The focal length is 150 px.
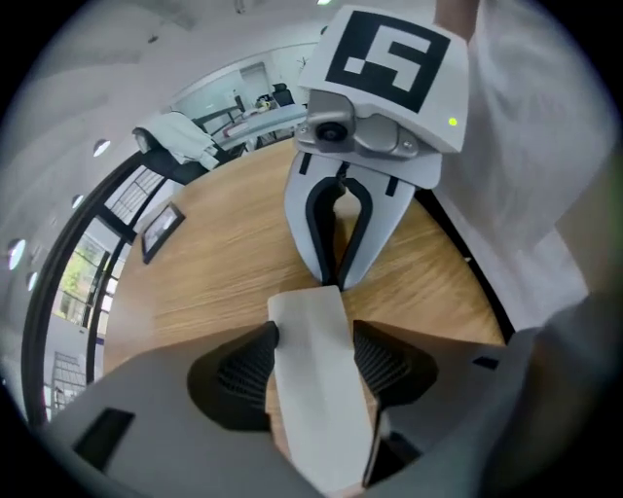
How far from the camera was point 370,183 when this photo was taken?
0.095 metres

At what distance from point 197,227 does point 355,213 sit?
0.308m

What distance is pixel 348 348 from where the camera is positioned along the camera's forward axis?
0.097 meters

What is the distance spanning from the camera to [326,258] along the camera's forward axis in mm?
128

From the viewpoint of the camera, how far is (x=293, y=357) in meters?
0.094

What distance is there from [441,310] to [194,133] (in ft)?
3.465

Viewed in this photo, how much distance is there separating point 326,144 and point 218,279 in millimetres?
202

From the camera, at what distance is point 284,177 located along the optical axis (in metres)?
0.283

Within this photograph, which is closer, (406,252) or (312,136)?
(312,136)

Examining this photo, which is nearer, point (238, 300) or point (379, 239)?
point (379, 239)

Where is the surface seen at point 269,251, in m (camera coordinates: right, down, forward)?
(-0.056, 0.003, 0.189)

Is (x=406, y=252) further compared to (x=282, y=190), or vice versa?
(x=282, y=190)

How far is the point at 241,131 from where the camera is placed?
2.725 ft

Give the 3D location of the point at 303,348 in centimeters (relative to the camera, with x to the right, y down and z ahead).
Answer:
(-0.6, 7.4, 9.7)

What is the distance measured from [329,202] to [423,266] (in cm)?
12.7

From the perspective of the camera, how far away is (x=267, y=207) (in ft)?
0.786

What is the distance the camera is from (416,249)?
0.152 meters
